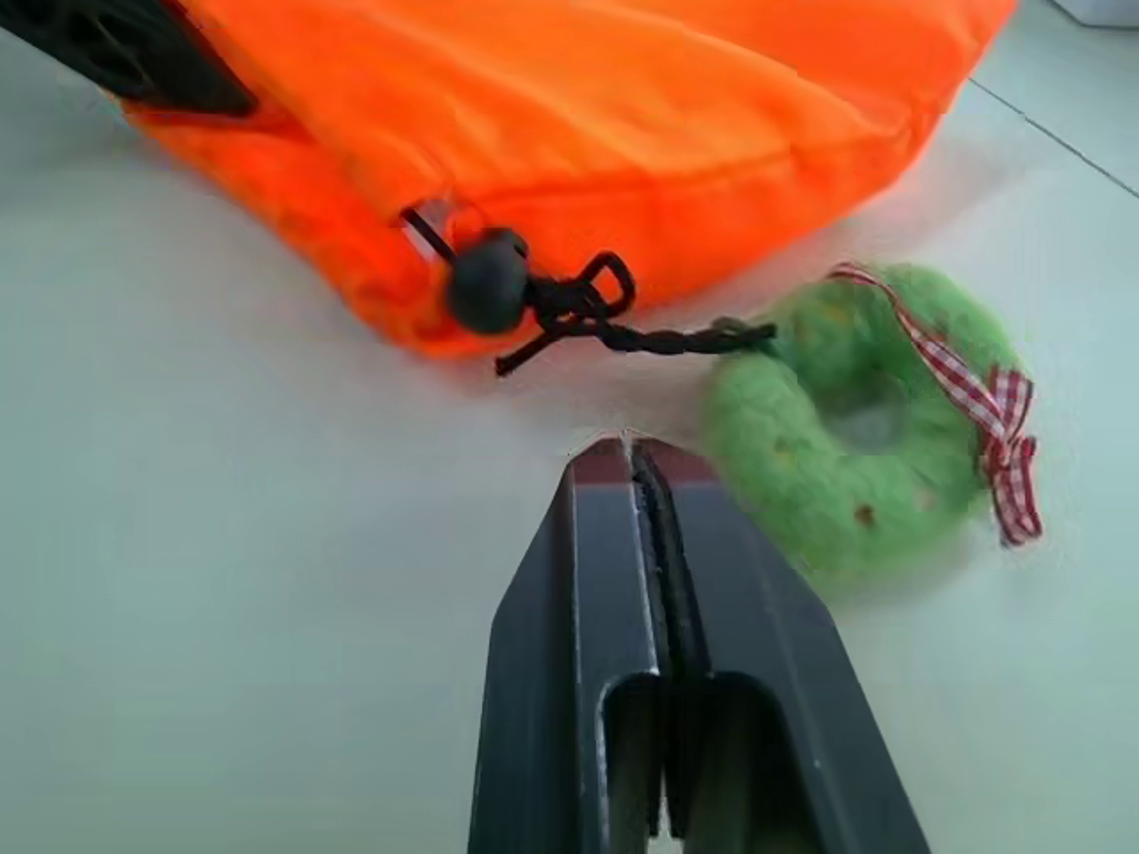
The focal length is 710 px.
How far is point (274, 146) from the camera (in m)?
0.171
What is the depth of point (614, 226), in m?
0.142
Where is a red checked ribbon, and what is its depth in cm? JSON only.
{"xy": [993, 408], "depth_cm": 12.6}
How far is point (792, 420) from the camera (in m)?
0.128
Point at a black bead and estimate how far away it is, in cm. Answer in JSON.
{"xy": [488, 271], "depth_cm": 12.4}
